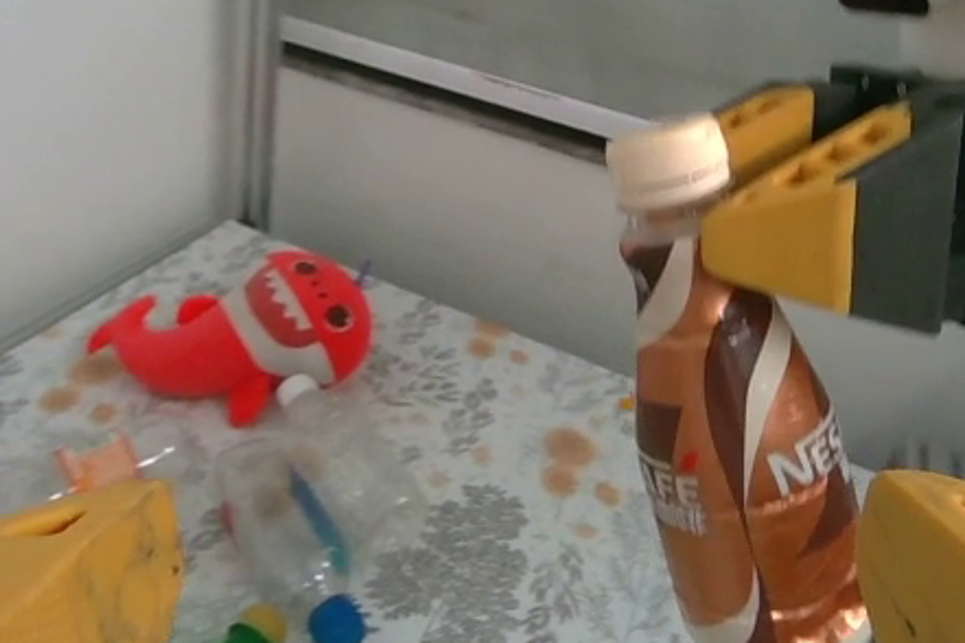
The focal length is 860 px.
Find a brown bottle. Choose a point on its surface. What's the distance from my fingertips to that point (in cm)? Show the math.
Where the fingertips would meet: at (517, 520), depth ≈ 9.3 cm
Brown bottle: at (745, 471), depth ≈ 23.1 cm
Forward = object depth - fingertip depth = 23.1 - 9.3 = 13.8 cm
Right of the fingertips ≈ 6.4 cm
Down from the fingertips ≈ 3.8 cm
Distance = √(forward² + right² + down²) = √(13.8² + 6.4² + 3.8²) = 15.7 cm
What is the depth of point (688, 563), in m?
0.244
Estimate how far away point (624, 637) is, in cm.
57.0
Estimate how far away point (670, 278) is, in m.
0.234
